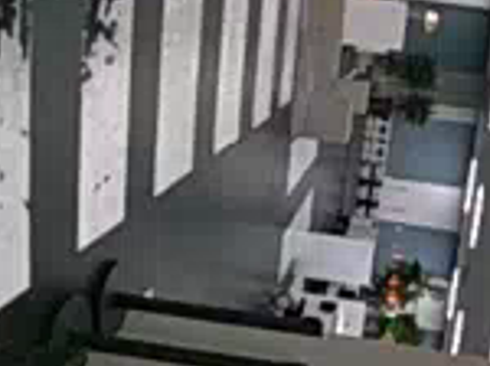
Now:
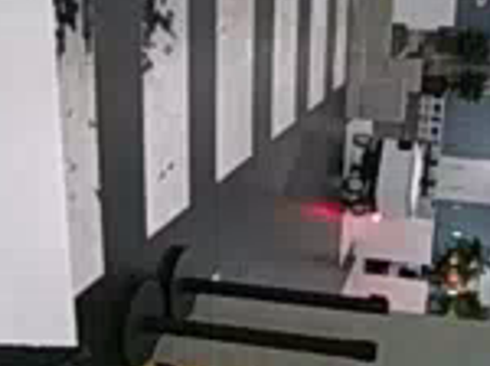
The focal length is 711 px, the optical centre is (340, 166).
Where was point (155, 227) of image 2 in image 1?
[87, 240]
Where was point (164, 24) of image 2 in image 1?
[107, 34]
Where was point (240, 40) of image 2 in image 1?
[185, 54]
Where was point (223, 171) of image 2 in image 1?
[161, 185]
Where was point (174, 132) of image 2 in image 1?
[112, 144]
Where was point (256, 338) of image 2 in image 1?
[185, 357]
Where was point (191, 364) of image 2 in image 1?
out of view
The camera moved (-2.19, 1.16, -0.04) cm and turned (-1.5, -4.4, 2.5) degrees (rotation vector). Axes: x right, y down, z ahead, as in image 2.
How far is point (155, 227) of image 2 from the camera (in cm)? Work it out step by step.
Match in image 1: (87, 240)
Lens distortion: small
Without the rotation = (87, 240) rotated by (1.5, 4.4, -2.5) degrees = (150, 229)
Disparity in x = 150 - 155 = -5 px, too small to triangulate
Depth ≈ 271.1 cm
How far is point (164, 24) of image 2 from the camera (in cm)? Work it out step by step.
Match in image 1: (107, 34)
Lens distortion: small
Without the rotation = (107, 34) rotated by (1.5, 4.4, -2.5) degrees = (159, 27)
Disparity in x = 159 - 164 = -5 px, too small to triangulate
Depth ≈ 262.2 cm
